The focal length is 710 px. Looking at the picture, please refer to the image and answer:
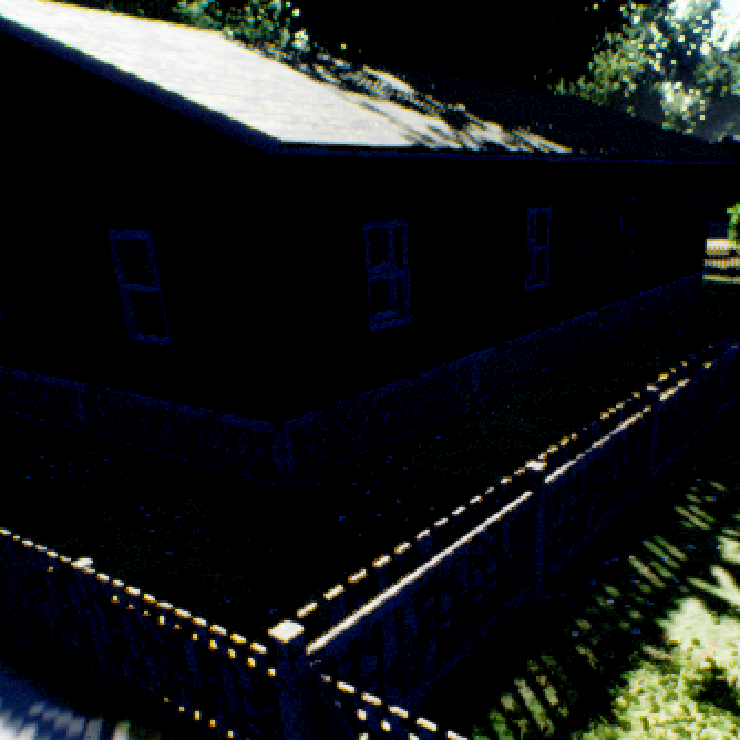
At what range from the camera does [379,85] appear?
48.3 feet

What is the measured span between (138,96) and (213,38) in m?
4.84

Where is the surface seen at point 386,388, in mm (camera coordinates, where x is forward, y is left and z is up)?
(11605, -315, -385)

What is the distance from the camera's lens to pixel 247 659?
4541 millimetres

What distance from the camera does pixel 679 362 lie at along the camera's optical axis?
16.6 metres

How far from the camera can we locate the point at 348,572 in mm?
7871

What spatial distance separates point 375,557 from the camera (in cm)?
819

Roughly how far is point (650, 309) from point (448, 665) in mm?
18013

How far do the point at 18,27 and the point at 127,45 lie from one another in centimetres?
129

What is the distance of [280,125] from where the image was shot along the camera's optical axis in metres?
8.70

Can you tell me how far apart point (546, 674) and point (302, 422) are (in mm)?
5418

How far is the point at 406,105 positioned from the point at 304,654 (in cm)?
1091

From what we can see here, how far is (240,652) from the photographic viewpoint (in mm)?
4569

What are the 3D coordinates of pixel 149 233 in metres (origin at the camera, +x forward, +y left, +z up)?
(10.82, 2.99, 1.76)

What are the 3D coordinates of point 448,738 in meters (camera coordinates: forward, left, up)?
(3.48, -0.42, -1.97)

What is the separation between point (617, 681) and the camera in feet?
18.3

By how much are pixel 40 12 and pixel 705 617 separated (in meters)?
12.1

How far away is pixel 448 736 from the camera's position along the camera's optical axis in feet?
11.4
